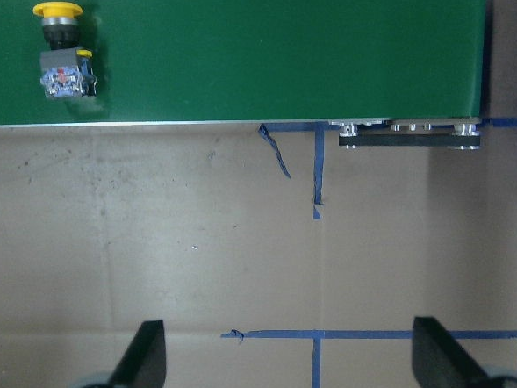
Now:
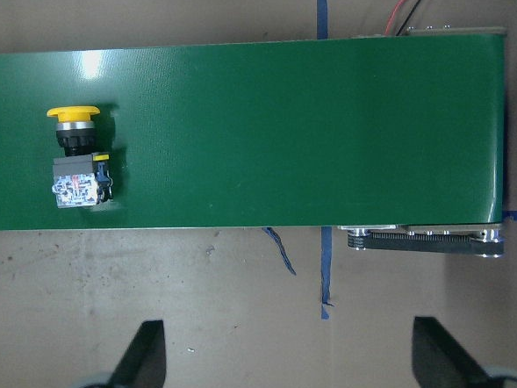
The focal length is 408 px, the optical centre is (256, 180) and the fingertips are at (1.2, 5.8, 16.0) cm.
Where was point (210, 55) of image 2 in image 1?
out of view
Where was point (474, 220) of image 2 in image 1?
[453, 113]
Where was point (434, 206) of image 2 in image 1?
[417, 101]
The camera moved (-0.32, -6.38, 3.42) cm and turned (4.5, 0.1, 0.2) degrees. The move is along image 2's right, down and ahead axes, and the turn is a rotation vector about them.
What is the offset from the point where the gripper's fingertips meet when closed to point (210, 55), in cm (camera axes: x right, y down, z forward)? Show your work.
Match in image 1: out of view, so can't triangulate
Depth ~ 33.4 cm
Right of the camera = (x - centre x) * depth / focal length = (210 - 256) * 33.4 / 408 = -3.8 cm
Down from the camera = (y - centre y) * depth / focal length = (55 - 180) * 33.4 / 408 = -10.2 cm
Offset = (right, down, depth) - fingertips = (-3.8, -10.2, 33.4) - (1.2, 5.8, 16.0) = (-5.0, -16.0, 17.4) cm
Between the fingers? no
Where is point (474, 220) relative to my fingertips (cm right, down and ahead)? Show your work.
Match in image 1: (453, 113)
Lens distortion: small
Corrected for the turn = (453, 113) rotated by (-4.5, -0.1, -0.2) degrees = (450, 145)
Parallax in y = 145 - 220 = -75 px
Pixels from centre = 145 - 180 = -35 px
Depth = (focal length * move down - pixels from centre * move ahead) / parallax = (408 * (-6.38) - (-35) * 3.42) / (-75) = (-2603.04 - (-119.7)) / (-75) = -2483.34 / (-75) = 33.1 cm
Right of the camera = (x - centre x) * depth / focal length = (474 - 256) * 33.1 / 408 = 17.7 cm
Down from the camera = (y - centre y) * depth / focal length = (220 - 180) * 33.1 / 408 = 3.2 cm
Offset = (right, down, depth) - fingertips = (17.7, 3.2, 33.1) - (1.2, 5.8, 16.0) = (16.5, -2.6, 17.1) cm
Between the fingers? no
